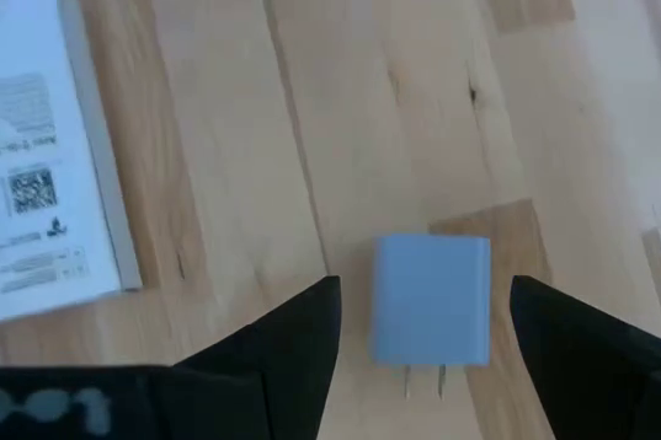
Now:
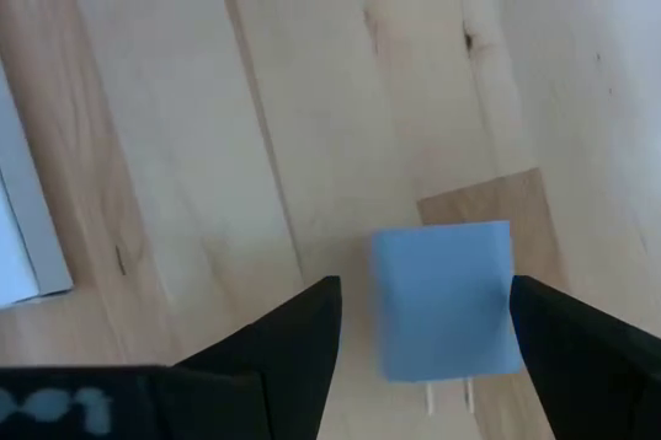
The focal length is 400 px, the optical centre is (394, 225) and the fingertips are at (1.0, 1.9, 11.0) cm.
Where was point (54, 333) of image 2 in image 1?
[123, 326]
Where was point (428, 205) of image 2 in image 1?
[438, 227]
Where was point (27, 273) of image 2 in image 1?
[114, 269]
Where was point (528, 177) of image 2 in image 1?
[522, 206]
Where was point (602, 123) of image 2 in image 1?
[586, 163]
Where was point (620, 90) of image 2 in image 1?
[602, 137]
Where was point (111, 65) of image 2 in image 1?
[185, 110]
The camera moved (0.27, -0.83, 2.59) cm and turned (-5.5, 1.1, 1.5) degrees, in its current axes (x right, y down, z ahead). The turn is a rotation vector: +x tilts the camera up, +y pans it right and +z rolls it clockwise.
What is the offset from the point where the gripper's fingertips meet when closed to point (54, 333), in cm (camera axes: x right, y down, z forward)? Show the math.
Same point in image 1: (123, 326)
Lens distortion: small
Corrected for the turn = (123, 326) rotated by (5.5, -1.1, -1.5) degrees = (120, 294)
Disparity in x = 120 - 54 = 66 px
Pixels from centre = 120 - 394 = -274 px
Depth = (focal length * move right - pixels from centre * move ahead) / disparity = (400 * 0.27 - (-274) * 2.59) / 66 = (108 - (-709.66)) / 66 = 817.66 / 66 = 12.4 cm
Right of the camera ≈ -10.7 cm
Down from the camera ≈ 3.4 cm
From the fingertips = (right, down, depth) - fingertips = (-10.7, 3.4, 12.4) - (1.0, 1.9, 11.0) = (-11.7, 1.5, 1.4) cm
Between the fingers? no
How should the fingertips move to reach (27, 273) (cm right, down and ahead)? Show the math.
Same point in image 1: (114, 269)
Lens distortion: small
Corrected for the turn = (114, 269) rotated by (5.5, -1.1, -1.5) degrees = (105, 238)
Disparity in x = 105 - 27 = 78 px
Pixels from centre = 105 - 394 = -289 px
Depth = (focal length * move right - pixels from centre * move ahead) / disparity = (400 * 0.27 - (-289) * 2.59) / 78 = (108 - (-748.51)) / 78 = 856.51 / 78 = 11.0 cm
Right of the camera = (x - centre x) * depth / focal length = (27 - 394) * 11.0 / 400 = -10.1 cm
Down from the camera = (y - centre y) * depth / focal length = (273 - 225) * 11.0 / 400 = 1.3 cm
From the fingertips = (right, down, depth) - fingertips = (-10.1, 1.3, 11.0) - (1.0, 1.9, 11.0) = (-11.1, -0.6, 0.0) cm
Between the fingers? no
